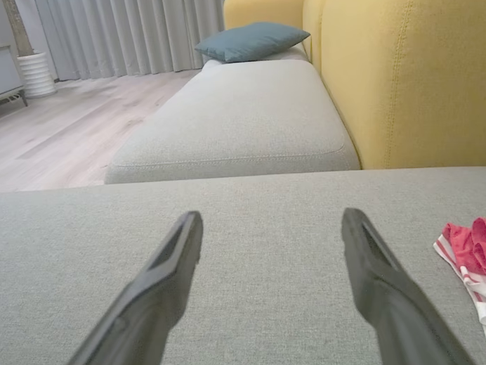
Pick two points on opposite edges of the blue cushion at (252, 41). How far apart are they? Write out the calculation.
Actual size ≈ 50.8 cm
Opposite edges: (205, 54), (300, 29)
Size in the image = sqrt((300 - 205)^2 + (54 - 29)^2) = 98 px
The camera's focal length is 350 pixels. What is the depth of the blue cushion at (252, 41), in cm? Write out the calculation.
Depth = focal length * actual size / size in the image = 350 * 50.8 / 98 = 181.4 cm
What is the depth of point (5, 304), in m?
0.331
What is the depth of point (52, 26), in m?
3.597
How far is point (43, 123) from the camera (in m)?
2.344
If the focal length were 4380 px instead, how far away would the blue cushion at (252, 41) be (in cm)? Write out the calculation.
Depth = focal length * actual size / size in the image = 4380 * 50.8 / 98 = 2270.4 cm
